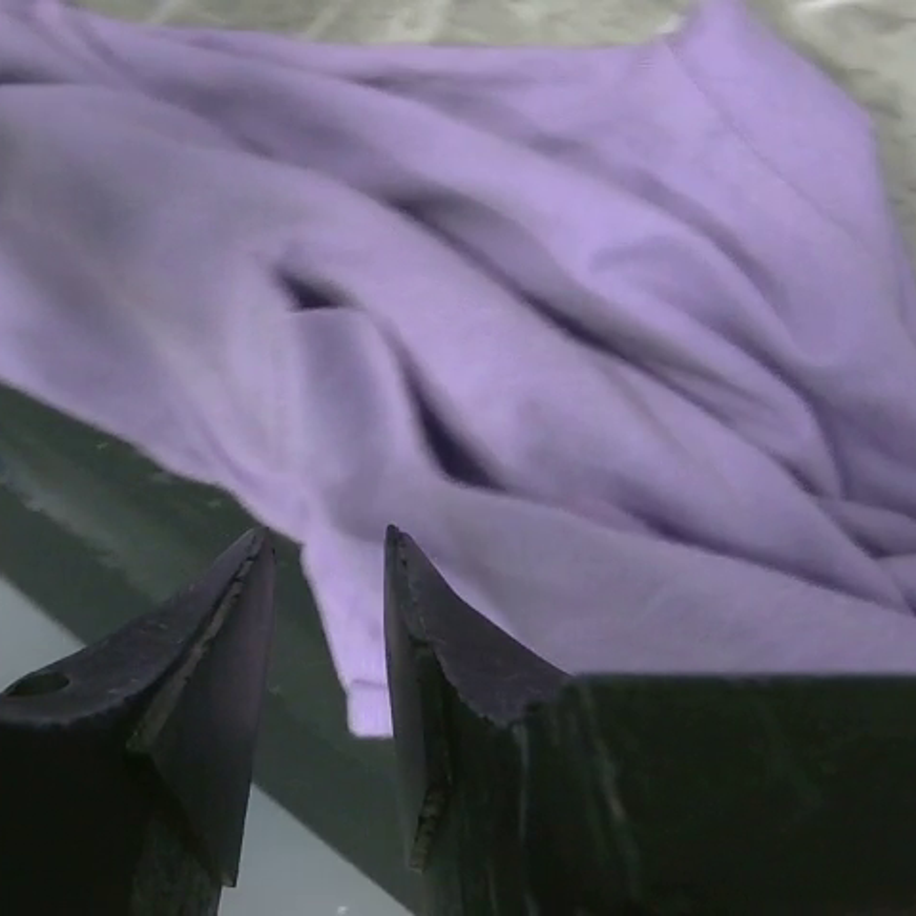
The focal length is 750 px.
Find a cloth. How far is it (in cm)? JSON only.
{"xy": [573, 315], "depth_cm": 16.8}
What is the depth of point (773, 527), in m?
0.16
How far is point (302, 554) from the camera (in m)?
0.24
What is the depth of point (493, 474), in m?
0.19
